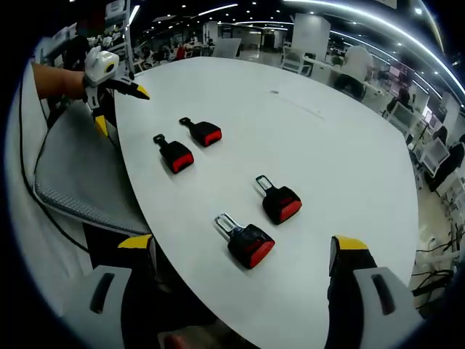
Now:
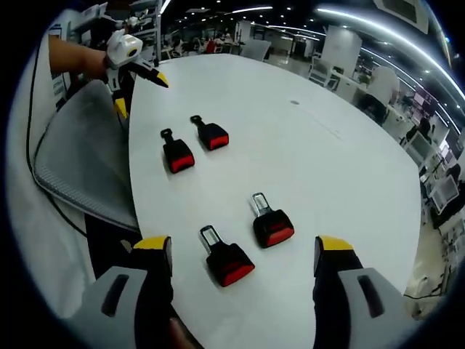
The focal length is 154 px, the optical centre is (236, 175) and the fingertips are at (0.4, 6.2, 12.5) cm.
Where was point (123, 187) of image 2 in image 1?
[128, 198]
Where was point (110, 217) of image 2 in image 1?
[124, 227]
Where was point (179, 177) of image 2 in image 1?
[182, 175]
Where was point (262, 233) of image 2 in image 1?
[273, 210]
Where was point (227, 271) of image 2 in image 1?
[250, 253]
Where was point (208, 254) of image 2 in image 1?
[227, 241]
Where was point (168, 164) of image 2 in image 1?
[169, 165]
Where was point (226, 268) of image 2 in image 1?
[248, 250]
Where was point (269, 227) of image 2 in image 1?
[279, 204]
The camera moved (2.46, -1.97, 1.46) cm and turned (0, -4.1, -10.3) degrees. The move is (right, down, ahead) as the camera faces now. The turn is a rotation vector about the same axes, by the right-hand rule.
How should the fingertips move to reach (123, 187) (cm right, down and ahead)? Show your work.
Match in image 1: (128, 198)
Lens distortion: too large to triangulate
Depth ≈ 25.1 cm
Right of the camera ≈ -22.9 cm
Down from the camera ≈ 2.6 cm
Offset = (right, down, depth) − fingertips = (-22.9, 2.6, 25.1) − (0.4, 6.2, 12.5) = (-23.3, -3.6, 12.6) cm
Is that point where the fingertips would close? no
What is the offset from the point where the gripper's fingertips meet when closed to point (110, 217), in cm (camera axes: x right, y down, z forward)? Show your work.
Match in image 1: (124, 227)
Lens distortion: too large to triangulate
Depth ≈ 17.1 cm
Right of the camera ≈ -19.5 cm
Down from the camera ≈ 6.5 cm
Offset = (right, down, depth) − fingertips = (-19.5, 6.5, 17.1) − (0.4, 6.2, 12.5) = (-19.9, 0.3, 4.6) cm
Is that point where the fingertips would close? no
